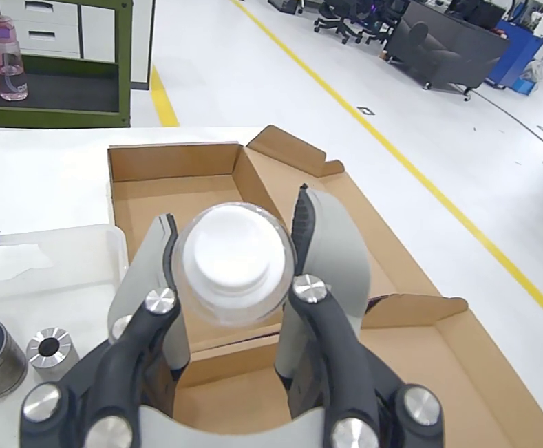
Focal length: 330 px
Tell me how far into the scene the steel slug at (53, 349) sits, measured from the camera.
11.8 inches.
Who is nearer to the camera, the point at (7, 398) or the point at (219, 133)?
The point at (7, 398).
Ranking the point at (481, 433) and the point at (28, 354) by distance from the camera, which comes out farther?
The point at (481, 433).
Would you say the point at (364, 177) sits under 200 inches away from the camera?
Yes.
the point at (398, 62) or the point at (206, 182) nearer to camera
The point at (206, 182).
